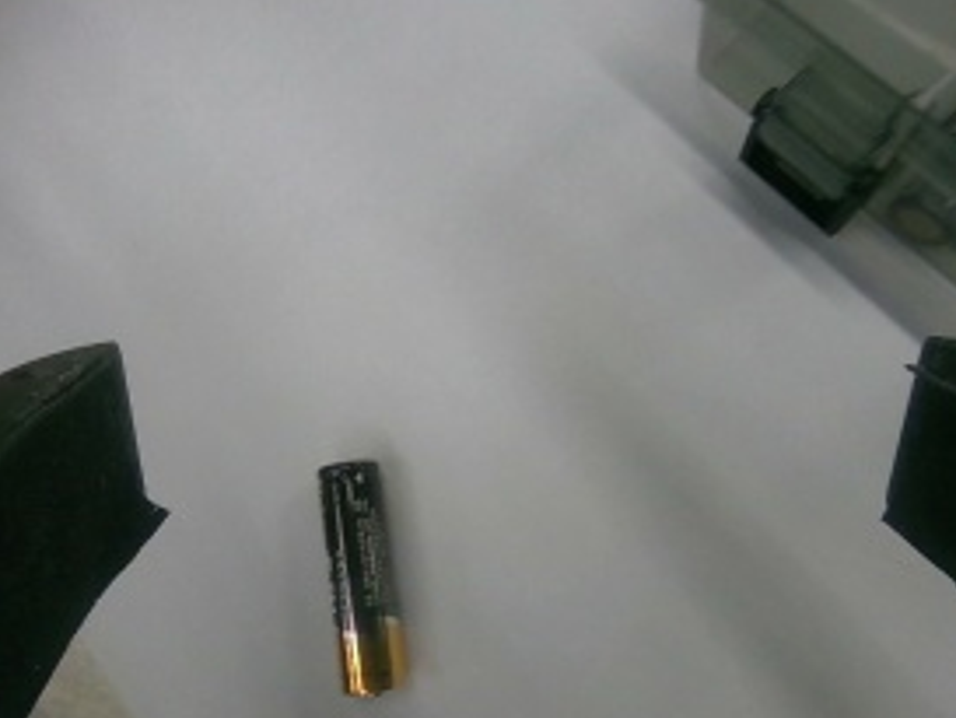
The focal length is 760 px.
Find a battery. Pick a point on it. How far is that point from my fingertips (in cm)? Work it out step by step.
Where the fingertips would meet: at (517, 425), depth ≈ 11.2 cm
Battery: at (358, 544), depth ≈ 16.3 cm
Forward = object depth - fingertip depth = 16.3 - 11.2 = 5.1 cm
Right of the fingertips ≈ -3.0 cm
Down from the fingertips ≈ 2.8 cm
Distance = √(forward² + right² + down²) = √(5.1² + (-3.0)² + 2.8²) = 6.5 cm
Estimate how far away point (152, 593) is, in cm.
18.6
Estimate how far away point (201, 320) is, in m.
0.195
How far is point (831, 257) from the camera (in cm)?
16.3
